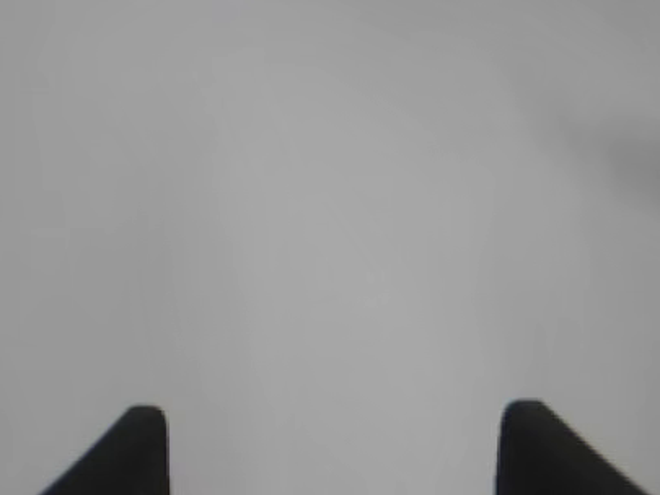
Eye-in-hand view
<question>Taking the spot at <136, 339> as the closer one, how much farther is the spot at <378, 72>, in mm? Answer in JSON.</question>
<answer>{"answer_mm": 162}</answer>
<question>Taking the spot at <266, 411> as the closer one, how much farther is the spot at <217, 241>, in mm? Answer in JSON.</question>
<answer>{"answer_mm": 74}</answer>
<question>Taking the spot at <67, 293> as the closer one, how much farther is the spot at <271, 85>, in mm? Answer in JSON.</question>
<answer>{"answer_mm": 131}</answer>
<question>What distance separates the spot at <647, 98> from the camera, in mm? Answer in JSON.</question>
<answer>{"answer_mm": 575}</answer>
<question>Judging from the image, how far is the spot at <136, 339> from the spot at <217, 241>, in mm? Answer in JSON.</question>
<answer>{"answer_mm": 80}</answer>
